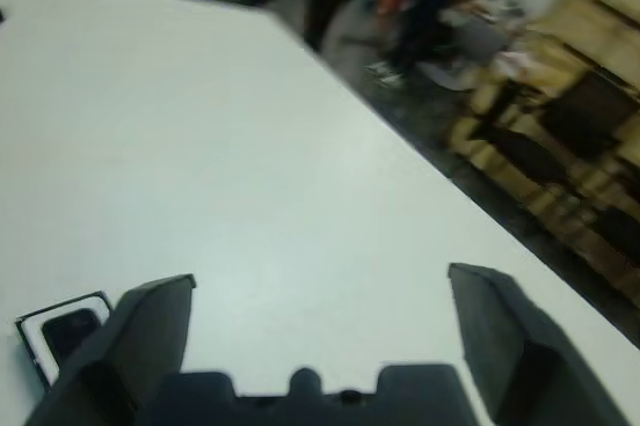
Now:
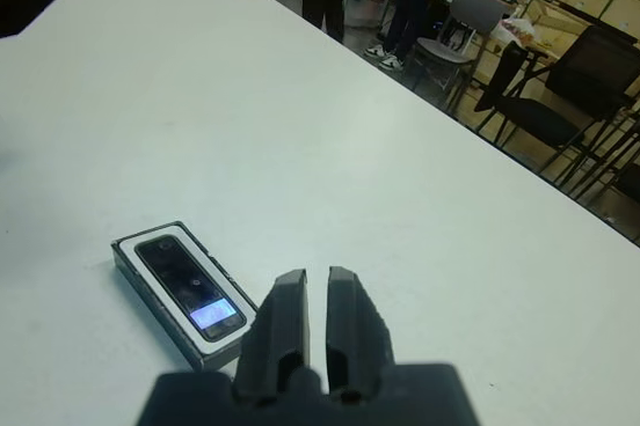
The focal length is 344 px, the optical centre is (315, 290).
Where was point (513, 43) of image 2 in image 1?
[508, 77]
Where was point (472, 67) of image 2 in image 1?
[468, 96]
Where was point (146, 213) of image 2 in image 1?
[73, 270]
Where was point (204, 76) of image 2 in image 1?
[174, 104]
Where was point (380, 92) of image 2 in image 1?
[363, 130]
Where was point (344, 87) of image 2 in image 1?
[326, 123]
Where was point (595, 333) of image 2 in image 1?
hidden
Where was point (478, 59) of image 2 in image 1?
[474, 89]
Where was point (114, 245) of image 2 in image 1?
[18, 323]
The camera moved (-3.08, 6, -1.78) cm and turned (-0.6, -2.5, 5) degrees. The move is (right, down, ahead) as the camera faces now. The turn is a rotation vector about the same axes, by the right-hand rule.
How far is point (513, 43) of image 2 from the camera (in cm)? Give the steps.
Same point in image 1: (508, 77)
Lens distortion: small
Corrected for the turn = (508, 77) rotated by (0.6, 2.5, -5) degrees = (509, 49)
Disparity in y = 49 - 43 = 6 px, too small to triangulate
Depth ≈ 205.0 cm
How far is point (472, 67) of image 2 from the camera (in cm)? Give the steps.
Same point in image 1: (468, 96)
Lens distortion: small
Corrected for the turn = (468, 96) rotated by (0.6, 2.5, -5) degrees = (469, 74)
Disparity in y = 74 - 67 = 7 px, too small to triangulate
Depth ≈ 234.6 cm
